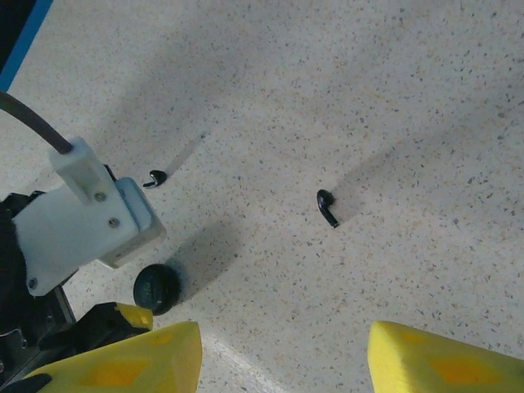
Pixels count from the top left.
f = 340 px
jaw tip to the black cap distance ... 25 centimeters
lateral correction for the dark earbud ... Right 4 centimeters
